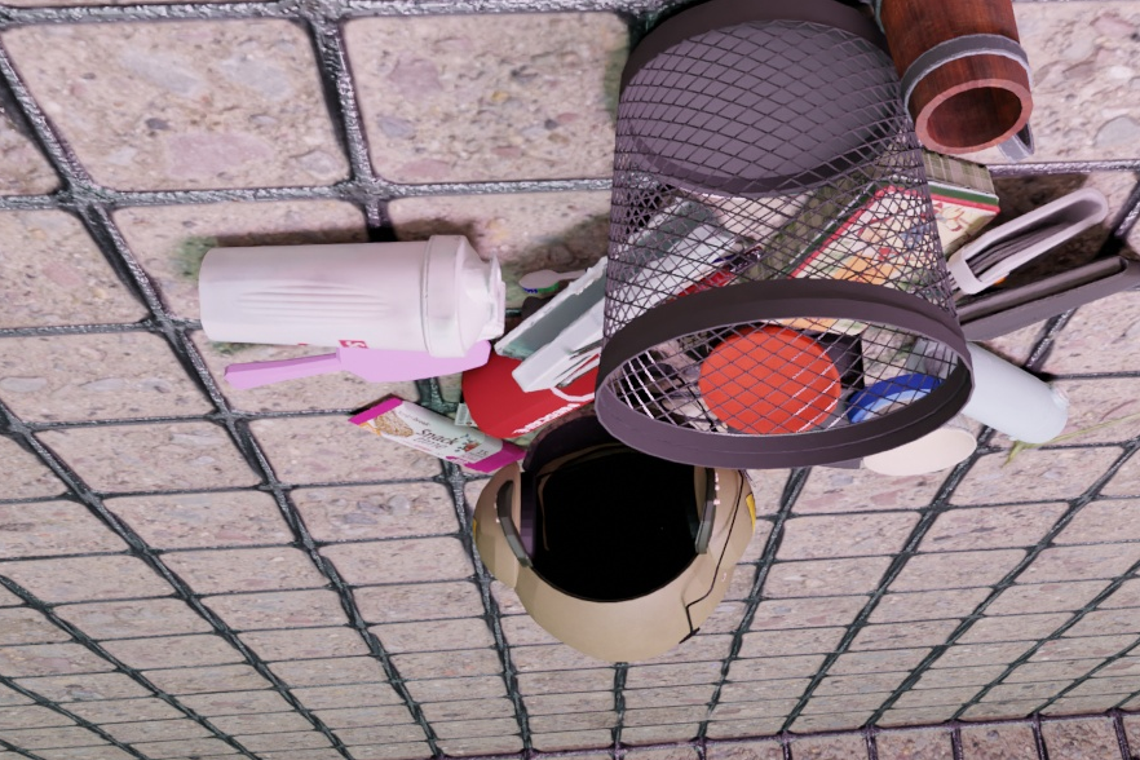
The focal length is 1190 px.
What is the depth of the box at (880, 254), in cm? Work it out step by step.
Edges: (795, 327), (984, 165)
Physical size parallel to the image plane ~ 19.6 cm
Size in the image = sqrt((984 - 795)**2 + (327 - 165)**2) = 249 px
Depth = focal length * physical size / size in the image = 1190 * 19.6 / 249 = 93.7 cm
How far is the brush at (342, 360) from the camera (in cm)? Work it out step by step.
Edges: (224, 370), (487, 359)
Physical size parallel to the image plane ~ 22.5 cm
Size in the image = sqrt((487 - 224)**2 + (370 - 359)**2) = 263 px
Depth = focal length * physical size / size in the image = 1190 * 22.5 / 263 = 101.8 cm
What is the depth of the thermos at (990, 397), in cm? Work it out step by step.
Edges: (914, 348), (1063, 429)
Physical size parallel to the image plane ~ 16.7 cm
Size in the image = sqrt((1063 - 914)**2 + (429 - 348)**2) = 170 px
Depth = focal length * physical size / size in the image = 1190 * 16.7 / 170 = 116.9 cm
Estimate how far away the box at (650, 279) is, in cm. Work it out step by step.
Edges: (513, 376), (717, 217)
Physical size parallel to the image plane ~ 20.1 cm
Size in the image = sqrt((717 - 513)**2 + (376 - 217)**2) = 259 px
Depth = focal length * physical size / size in the image = 1190 * 20.1 / 259 = 92.4 cm
